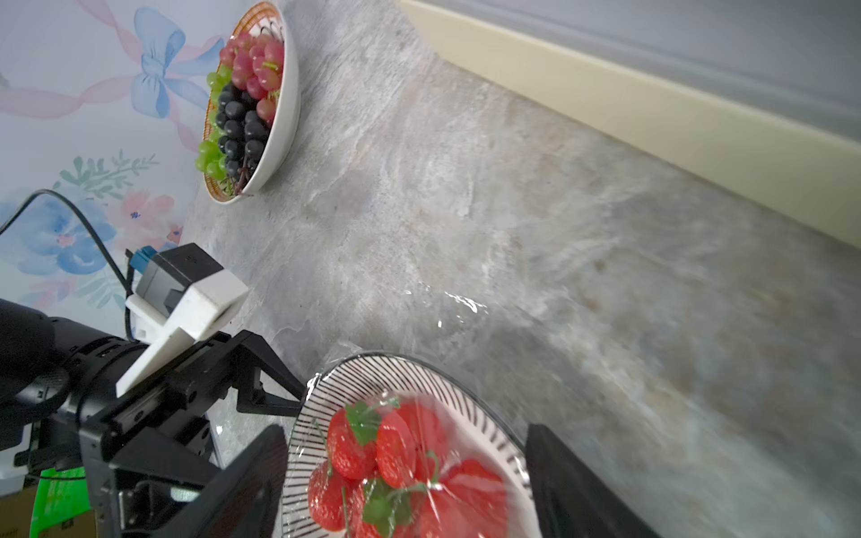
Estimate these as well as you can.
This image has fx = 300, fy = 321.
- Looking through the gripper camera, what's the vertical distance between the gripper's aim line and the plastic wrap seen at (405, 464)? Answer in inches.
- 2.4 in down.
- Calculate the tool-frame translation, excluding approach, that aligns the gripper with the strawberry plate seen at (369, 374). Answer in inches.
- 1.1 in left, 1.7 in down.
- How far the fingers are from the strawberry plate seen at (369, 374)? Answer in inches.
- 3.5 in.
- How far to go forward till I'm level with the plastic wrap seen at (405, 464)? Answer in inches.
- 1.3 in.
